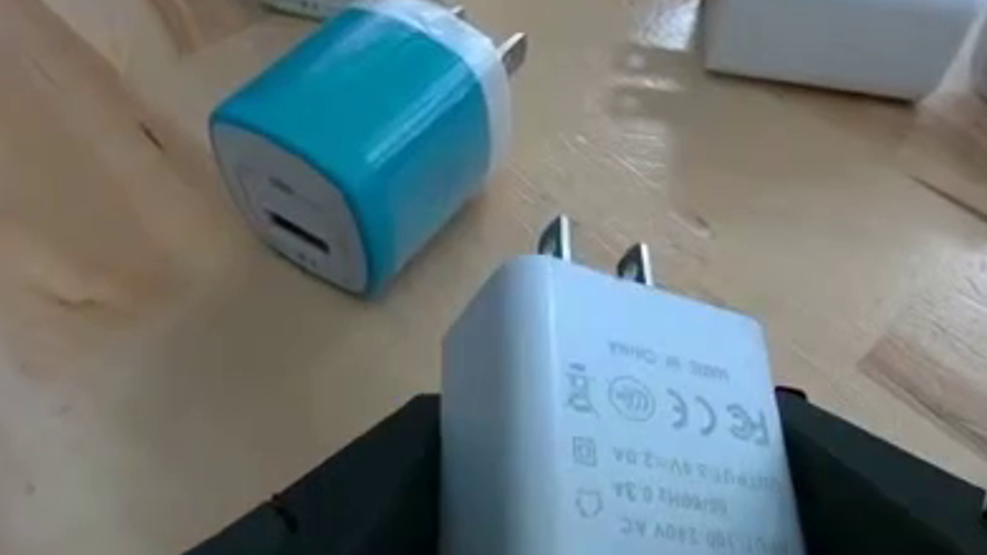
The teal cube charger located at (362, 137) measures 4.4 centimetres across.
